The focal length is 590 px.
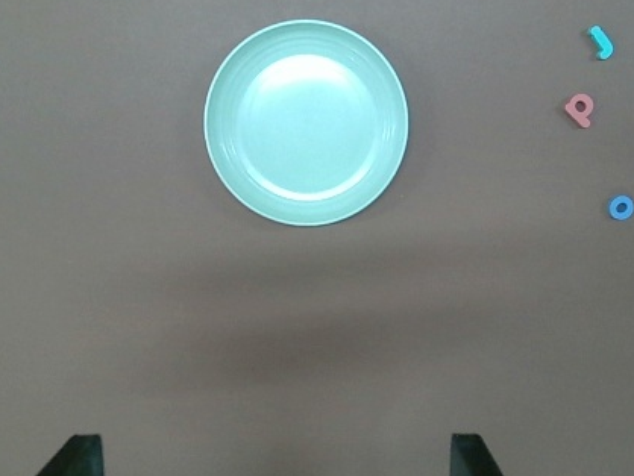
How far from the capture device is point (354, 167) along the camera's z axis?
0.589 m

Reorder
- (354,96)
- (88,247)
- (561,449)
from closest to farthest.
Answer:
1. (354,96)
2. (88,247)
3. (561,449)

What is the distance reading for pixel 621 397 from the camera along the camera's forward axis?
25.66 inches

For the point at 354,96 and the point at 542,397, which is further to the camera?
the point at 542,397

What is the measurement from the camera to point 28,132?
59.4cm

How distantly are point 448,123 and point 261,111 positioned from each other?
0.614 feet

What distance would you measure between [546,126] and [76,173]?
0.482 m

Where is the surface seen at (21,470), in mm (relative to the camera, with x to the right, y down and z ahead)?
(-339, 267, 675)

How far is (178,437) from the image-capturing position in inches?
26.20

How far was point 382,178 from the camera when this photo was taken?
57.9 cm

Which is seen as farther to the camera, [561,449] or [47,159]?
[561,449]

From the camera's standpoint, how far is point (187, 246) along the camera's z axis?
61.8 centimetres

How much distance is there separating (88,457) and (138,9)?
0.522 meters

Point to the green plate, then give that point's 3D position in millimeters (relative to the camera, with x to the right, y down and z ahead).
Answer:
[307, 123], at (-10, -114, 582)

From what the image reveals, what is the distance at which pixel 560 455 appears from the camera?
66.7 centimetres

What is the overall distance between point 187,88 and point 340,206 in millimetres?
193

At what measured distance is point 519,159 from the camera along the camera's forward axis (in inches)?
23.49

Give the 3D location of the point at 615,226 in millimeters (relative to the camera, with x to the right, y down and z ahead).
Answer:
(311, -12, 611)
